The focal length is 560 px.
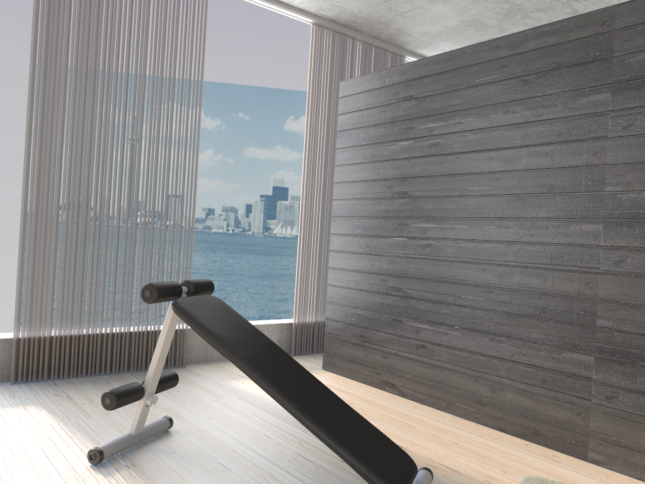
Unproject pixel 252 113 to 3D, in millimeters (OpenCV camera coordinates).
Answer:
(-4146, -7604, 32976)

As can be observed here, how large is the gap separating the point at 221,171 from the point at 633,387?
31506 millimetres

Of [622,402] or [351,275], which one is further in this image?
[351,275]

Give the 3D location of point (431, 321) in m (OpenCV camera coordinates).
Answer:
(0.66, 0.48, 3.37)

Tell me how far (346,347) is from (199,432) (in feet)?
4.90

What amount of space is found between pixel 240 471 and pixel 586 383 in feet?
5.38

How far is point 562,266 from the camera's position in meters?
2.75

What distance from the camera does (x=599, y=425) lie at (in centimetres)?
258

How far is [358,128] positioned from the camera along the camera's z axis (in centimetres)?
398

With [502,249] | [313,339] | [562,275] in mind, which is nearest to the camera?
[562,275]

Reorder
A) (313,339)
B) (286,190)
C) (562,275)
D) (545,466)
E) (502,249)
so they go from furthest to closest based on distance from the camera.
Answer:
(286,190) > (313,339) > (502,249) > (562,275) > (545,466)

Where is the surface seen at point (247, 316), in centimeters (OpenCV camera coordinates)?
(-446, 438, 3307)

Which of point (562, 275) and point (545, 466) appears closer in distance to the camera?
point (545, 466)

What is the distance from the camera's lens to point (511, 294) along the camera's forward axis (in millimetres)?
2962

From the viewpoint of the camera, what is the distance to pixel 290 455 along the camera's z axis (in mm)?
2474

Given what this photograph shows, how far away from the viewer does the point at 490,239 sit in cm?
308

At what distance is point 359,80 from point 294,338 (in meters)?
2.08

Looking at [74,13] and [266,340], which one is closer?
[266,340]

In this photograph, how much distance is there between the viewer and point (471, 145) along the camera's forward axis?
3205 millimetres

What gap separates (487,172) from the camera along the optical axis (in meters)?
3.12

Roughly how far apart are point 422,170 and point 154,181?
70.1 inches

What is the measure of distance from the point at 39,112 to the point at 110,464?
2.14 metres

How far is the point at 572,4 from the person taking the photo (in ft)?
13.2
